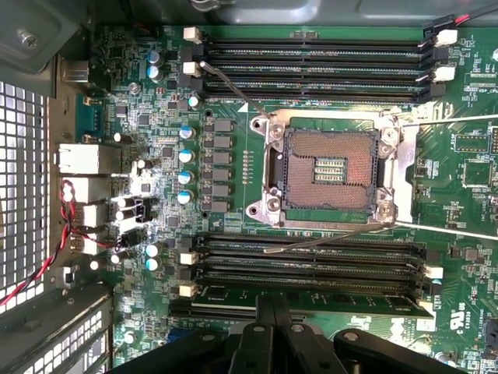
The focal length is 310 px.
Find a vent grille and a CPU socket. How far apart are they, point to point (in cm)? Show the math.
Vent grille: at (23, 108), depth ≈ 15.5 cm
CPU socket: at (327, 178), depth ≈ 19.5 cm
Difference in the image plane ≈ 16.9 cm
Depth difference = 19.5 - 15.5 = 4.0 cm
Straight-line distance = sqrt(difference in the image plane^2 + depth difference^2) = sqrt(16.9^2 + 4.0^2) = 17.4 cm
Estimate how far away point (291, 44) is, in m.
0.192
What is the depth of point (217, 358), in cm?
9.7
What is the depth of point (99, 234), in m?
0.198
